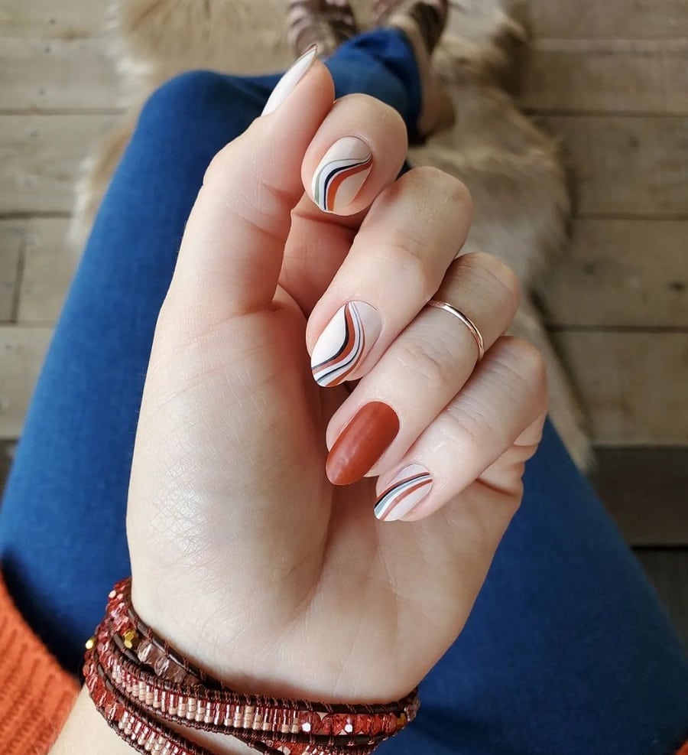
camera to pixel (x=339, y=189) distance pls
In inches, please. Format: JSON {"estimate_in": 6.3}
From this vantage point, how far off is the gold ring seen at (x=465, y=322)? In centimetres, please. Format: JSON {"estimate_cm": 17.1}
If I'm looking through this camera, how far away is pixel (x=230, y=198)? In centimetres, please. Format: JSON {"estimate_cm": 16.2}
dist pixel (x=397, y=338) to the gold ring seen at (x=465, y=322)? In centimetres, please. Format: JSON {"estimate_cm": 1.3}
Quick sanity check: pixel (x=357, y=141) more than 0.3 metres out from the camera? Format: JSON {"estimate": false}
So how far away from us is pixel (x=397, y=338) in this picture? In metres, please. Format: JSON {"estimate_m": 0.167}
